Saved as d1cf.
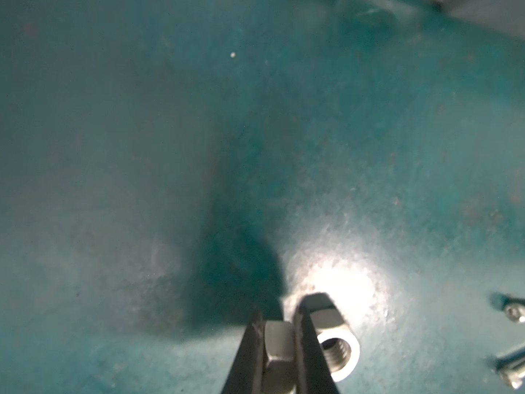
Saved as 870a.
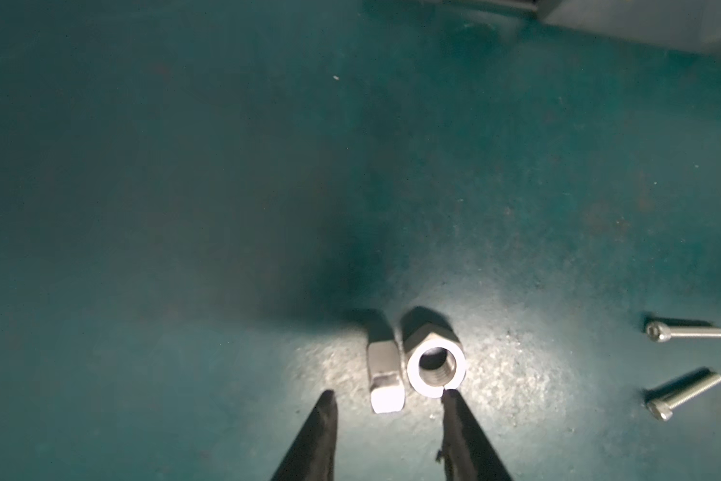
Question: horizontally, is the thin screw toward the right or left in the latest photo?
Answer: Right.

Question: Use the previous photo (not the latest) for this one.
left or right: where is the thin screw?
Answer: Right.

